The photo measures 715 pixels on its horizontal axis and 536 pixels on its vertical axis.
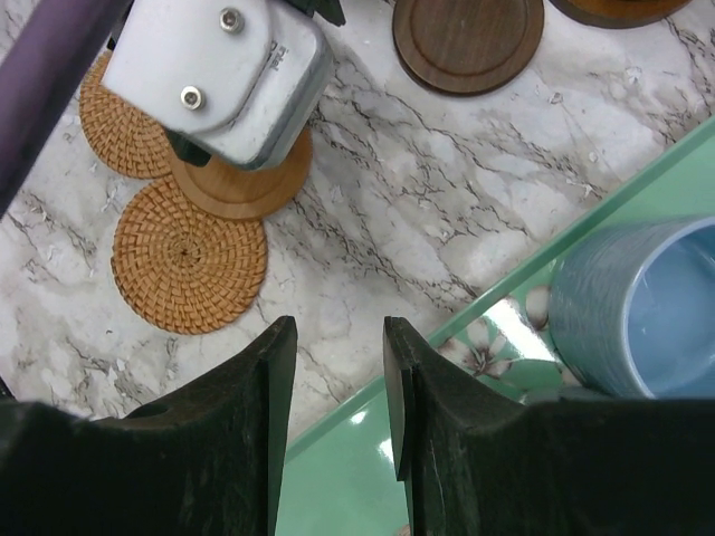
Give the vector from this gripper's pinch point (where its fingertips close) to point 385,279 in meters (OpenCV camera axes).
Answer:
(0.023, -0.012, 0.129)

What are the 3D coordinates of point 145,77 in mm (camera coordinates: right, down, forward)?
(-51, -46, 104)

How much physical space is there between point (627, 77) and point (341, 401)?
0.864 ft

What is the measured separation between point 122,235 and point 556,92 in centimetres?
29.5

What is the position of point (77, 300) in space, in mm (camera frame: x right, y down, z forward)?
(-199, 22, 307)

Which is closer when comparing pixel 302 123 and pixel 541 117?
pixel 302 123

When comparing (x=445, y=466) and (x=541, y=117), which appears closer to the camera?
(x=445, y=466)

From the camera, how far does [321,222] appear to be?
0.283 metres

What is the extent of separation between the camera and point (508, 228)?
0.880 feet

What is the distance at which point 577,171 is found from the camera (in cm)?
26.3

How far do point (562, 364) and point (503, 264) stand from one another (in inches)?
2.72

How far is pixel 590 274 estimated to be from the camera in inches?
8.45

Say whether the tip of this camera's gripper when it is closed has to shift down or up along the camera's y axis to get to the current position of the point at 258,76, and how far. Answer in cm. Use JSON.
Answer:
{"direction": "up", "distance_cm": 6.4}

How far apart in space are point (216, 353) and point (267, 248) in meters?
0.079

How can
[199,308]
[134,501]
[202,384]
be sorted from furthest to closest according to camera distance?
1. [199,308]
2. [202,384]
3. [134,501]

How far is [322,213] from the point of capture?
0.929ft

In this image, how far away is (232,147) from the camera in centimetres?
11.1

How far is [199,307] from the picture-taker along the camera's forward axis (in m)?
0.290

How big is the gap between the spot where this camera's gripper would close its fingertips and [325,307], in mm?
136

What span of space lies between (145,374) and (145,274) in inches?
2.74

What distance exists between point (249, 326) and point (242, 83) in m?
0.209

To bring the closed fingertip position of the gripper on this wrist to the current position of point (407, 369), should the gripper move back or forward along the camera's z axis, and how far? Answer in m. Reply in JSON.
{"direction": "back", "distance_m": 0.053}

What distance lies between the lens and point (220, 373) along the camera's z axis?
0.095 meters

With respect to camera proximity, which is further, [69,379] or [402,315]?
[69,379]

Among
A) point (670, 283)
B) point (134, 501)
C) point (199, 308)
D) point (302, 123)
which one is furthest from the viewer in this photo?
point (199, 308)

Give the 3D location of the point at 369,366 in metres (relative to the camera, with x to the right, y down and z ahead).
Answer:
(0.006, 0.062, 0.281)

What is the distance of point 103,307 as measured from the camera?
0.304 m
